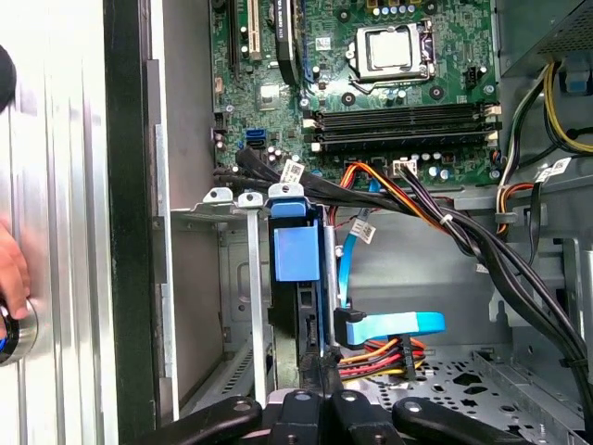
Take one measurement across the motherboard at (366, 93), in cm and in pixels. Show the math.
True size ≈ 24.5 cm
Edge pixels: (213, 93), (497, 93)
Size in the image = 497 - 213 = 284 px
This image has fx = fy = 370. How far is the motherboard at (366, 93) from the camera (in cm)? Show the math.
Depth = focal length · true size / size in the image = 370 · 24.5 / 284 = 31.9 cm
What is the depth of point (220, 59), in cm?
33.0
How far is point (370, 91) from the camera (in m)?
0.315
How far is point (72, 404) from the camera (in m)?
0.356
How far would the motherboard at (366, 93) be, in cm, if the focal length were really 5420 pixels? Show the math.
Depth = focal length · true size / size in the image = 5420 · 24.5 / 284 = 467.6 cm
